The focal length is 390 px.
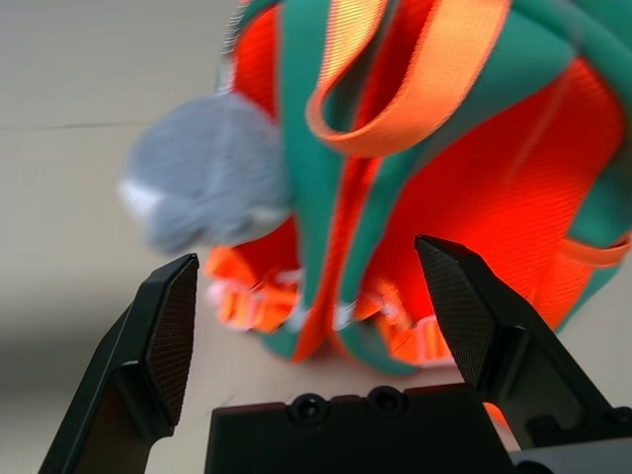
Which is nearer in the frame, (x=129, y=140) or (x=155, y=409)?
(x=155, y=409)

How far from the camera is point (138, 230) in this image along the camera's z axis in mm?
376

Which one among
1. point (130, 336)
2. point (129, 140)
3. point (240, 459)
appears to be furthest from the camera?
point (129, 140)

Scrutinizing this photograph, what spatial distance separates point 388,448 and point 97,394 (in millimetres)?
53

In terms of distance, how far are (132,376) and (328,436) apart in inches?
1.66

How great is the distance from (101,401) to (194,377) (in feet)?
0.81

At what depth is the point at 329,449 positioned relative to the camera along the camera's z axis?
0.06m

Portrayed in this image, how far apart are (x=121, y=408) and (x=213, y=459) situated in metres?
0.03

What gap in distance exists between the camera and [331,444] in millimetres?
62

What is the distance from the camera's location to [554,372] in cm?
7.7

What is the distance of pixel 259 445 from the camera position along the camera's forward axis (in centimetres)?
6.2

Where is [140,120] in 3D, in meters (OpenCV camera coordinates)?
(-0.196, -0.134, 0.446)

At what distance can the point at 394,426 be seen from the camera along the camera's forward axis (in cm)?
6.5

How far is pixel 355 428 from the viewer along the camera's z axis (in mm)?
64

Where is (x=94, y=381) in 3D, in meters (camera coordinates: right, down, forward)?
(-0.042, 0.028, 0.074)

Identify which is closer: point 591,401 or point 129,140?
point 591,401

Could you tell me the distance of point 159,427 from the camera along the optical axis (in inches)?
3.47
